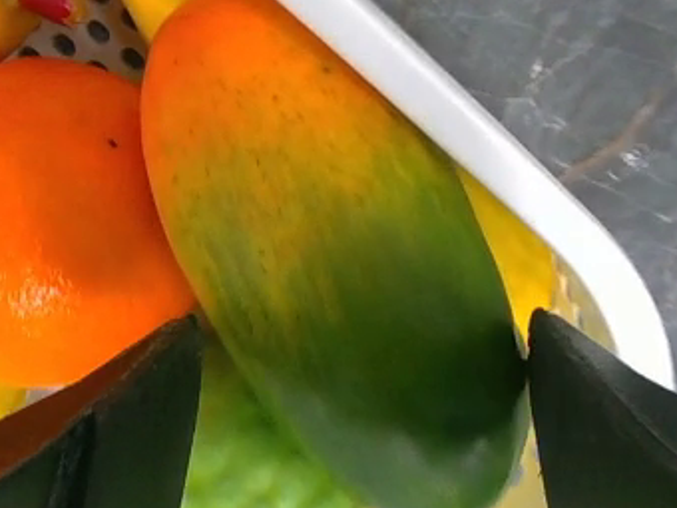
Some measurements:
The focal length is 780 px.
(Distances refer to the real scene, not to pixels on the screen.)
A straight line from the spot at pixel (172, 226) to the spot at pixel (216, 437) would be 4.8 cm long.
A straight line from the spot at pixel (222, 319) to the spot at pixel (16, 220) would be 4.8 cm long.
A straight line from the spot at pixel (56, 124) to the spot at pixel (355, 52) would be 7.0 cm long.
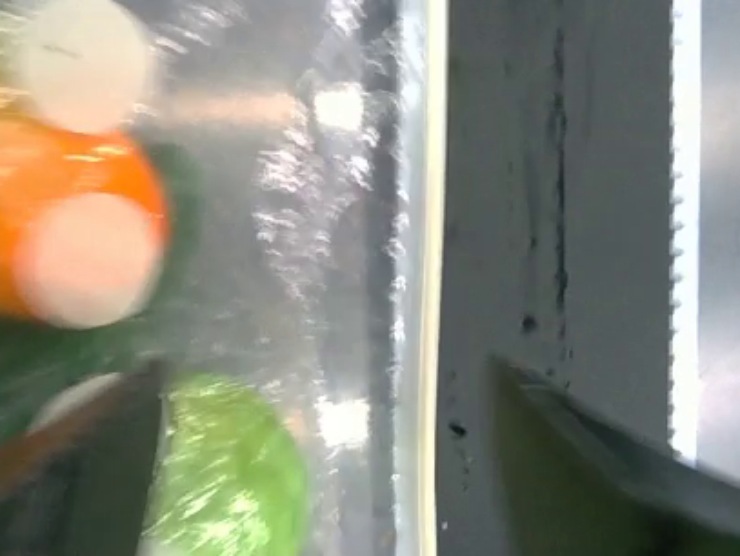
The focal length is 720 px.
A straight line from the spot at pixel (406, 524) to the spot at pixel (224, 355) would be 9.9 cm long.
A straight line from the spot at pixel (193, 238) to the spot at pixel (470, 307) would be 10.9 cm long.
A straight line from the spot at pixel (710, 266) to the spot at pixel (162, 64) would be 24.0 cm long.
